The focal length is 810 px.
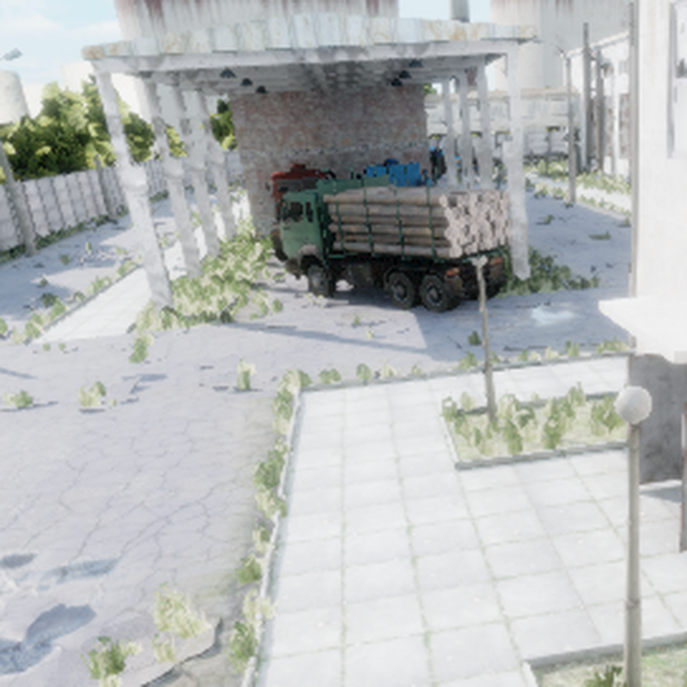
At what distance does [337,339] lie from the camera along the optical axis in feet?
82.7

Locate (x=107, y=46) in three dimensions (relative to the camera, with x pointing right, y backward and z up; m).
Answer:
(-6.67, -29.38, 8.61)

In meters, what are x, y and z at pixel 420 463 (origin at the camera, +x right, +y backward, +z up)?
(1.43, -14.85, -2.20)

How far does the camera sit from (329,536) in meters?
12.5

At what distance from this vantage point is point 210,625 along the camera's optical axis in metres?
10.3

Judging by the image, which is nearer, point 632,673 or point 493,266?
point 632,673

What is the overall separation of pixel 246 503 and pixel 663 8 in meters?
10.2

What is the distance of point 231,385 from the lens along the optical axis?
854 inches

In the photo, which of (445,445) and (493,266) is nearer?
(445,445)

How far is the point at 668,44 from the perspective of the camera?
12519 millimetres

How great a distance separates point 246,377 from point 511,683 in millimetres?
13741

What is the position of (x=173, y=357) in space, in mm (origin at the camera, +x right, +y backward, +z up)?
(-4633, -25338, -613)

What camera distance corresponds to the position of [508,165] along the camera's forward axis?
30.2m

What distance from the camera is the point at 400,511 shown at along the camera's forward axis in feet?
42.6

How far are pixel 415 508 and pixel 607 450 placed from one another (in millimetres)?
3911

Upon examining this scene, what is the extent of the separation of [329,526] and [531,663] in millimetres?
5046

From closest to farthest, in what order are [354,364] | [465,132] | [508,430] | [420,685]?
[420,685]
[508,430]
[354,364]
[465,132]

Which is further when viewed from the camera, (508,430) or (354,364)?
(354,364)

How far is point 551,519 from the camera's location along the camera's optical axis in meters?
11.9

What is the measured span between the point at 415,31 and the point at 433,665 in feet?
79.9

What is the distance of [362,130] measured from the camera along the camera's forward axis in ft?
165

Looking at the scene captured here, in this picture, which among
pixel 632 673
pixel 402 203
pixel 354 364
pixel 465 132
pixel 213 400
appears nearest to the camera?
pixel 632 673

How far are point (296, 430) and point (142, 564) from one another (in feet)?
18.5
